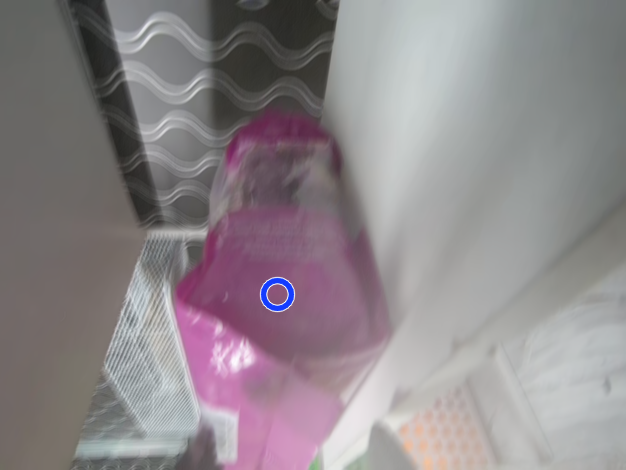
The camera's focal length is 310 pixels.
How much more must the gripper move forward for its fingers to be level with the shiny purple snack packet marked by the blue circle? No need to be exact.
2 centimeters

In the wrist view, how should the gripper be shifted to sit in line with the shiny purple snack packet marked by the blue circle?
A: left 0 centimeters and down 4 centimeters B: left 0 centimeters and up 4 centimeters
B

